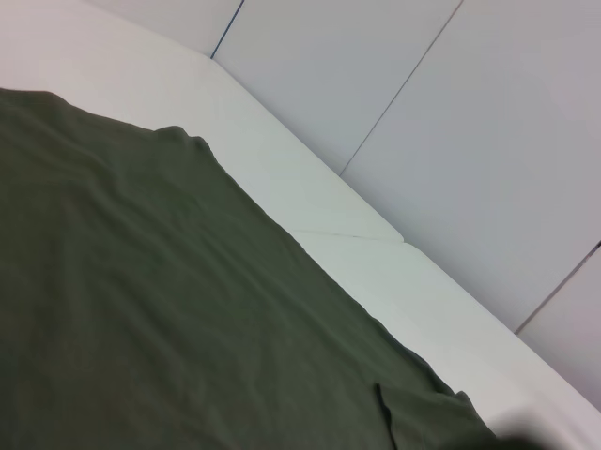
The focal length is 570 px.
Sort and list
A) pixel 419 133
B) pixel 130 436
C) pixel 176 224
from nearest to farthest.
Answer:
pixel 130 436
pixel 176 224
pixel 419 133

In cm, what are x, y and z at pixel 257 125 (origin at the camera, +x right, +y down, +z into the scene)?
(-6.0, -17.2, 93.8)

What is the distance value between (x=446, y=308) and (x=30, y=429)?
22.02 inches

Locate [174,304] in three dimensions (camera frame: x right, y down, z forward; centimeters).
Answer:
(-7.9, 4.9, 37.8)

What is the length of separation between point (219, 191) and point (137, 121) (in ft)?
0.421

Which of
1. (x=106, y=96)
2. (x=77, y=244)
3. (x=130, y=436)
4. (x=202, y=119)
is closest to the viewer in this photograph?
(x=130, y=436)

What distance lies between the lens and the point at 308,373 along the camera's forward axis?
40.2 cm

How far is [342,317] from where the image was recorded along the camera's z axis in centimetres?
51.0

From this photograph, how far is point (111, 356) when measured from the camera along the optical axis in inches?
12.03

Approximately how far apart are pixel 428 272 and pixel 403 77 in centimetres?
35.2

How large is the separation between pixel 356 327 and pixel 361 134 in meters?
0.559

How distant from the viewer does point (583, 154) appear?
80.5 centimetres

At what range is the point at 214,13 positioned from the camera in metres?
1.094

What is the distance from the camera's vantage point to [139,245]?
16.32 inches

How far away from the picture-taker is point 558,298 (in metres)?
0.816

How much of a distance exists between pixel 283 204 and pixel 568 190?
42.2cm

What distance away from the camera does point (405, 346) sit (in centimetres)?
52.0

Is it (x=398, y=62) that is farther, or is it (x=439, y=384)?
(x=398, y=62)

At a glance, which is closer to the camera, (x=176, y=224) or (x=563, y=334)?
(x=176, y=224)

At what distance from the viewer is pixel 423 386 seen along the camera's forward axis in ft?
1.589

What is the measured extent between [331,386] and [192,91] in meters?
0.590

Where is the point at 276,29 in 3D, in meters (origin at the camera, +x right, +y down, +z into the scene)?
(-0.034, -0.383, 1.098)

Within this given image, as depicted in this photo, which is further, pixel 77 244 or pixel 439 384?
pixel 439 384
